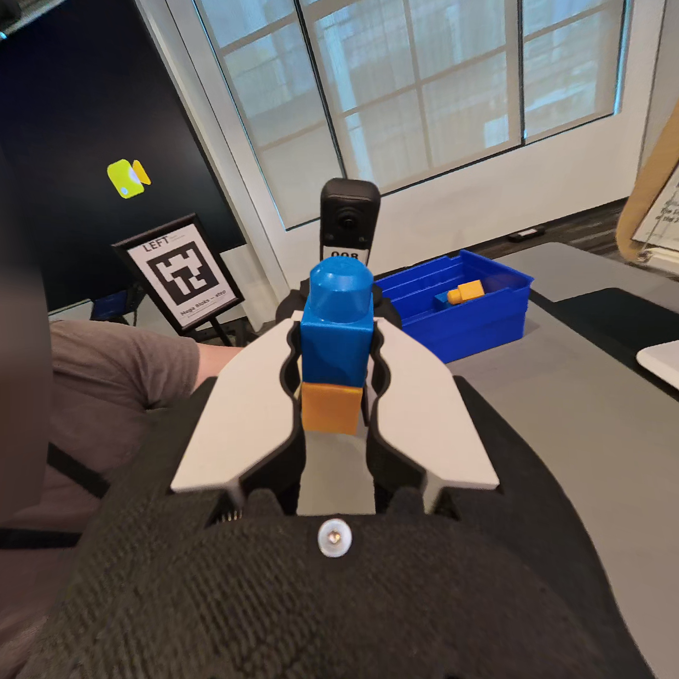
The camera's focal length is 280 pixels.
Question: If I'm looking through this camera, how far away is the blue single-stud block at column 336, row 330? No need to be exact.
Answer: Approximately 12 cm.

Question: What's the distance to pixel column 491, row 436 from the camera position? No need to be exact.
Answer: Approximately 7 cm.

Question: distance camera the yellow block at column 330, row 407
No need to be exact.
Answer: Approximately 15 cm.

